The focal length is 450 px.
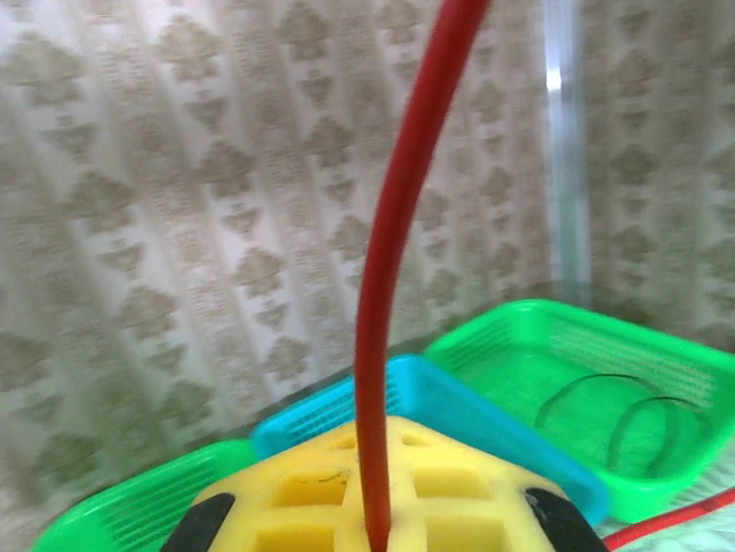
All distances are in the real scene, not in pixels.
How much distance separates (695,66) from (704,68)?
12 mm

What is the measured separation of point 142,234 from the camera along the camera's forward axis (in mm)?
513

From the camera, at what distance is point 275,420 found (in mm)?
594

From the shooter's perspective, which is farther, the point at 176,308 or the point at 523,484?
the point at 176,308

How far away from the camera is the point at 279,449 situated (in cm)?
58.3

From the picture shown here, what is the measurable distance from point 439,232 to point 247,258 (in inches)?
12.11

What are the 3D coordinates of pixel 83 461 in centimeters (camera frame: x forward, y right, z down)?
(53.6, -34.9, 22.4)

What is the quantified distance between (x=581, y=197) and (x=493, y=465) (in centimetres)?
83.9

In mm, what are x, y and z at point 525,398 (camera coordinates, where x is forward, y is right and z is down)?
(684, 236, 187)

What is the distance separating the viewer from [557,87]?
747 millimetres

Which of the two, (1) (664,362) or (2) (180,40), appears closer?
(2) (180,40)

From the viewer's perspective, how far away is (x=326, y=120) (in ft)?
1.928

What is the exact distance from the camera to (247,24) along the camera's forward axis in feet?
1.689

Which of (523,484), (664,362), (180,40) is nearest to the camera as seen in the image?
(523,484)

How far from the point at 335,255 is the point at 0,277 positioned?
0.381 m

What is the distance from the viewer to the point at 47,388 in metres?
0.500

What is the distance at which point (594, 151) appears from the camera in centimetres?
75.7

